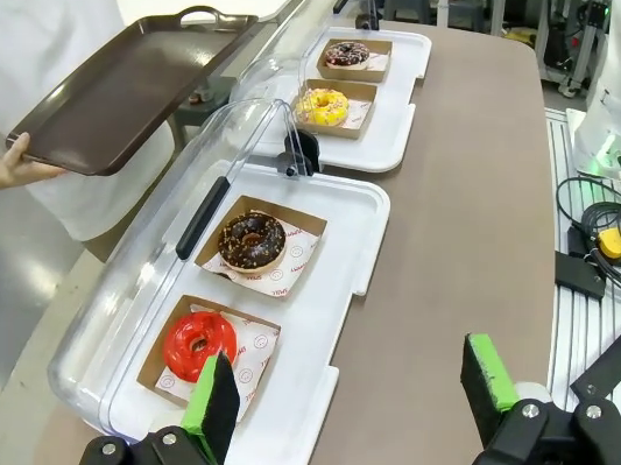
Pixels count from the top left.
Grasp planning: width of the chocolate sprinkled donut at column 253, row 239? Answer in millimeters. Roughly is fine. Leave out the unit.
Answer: 92
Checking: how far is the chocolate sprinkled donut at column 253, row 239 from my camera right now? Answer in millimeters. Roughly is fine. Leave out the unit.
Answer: 569
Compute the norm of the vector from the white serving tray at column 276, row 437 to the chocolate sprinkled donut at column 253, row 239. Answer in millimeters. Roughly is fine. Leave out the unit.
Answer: 261
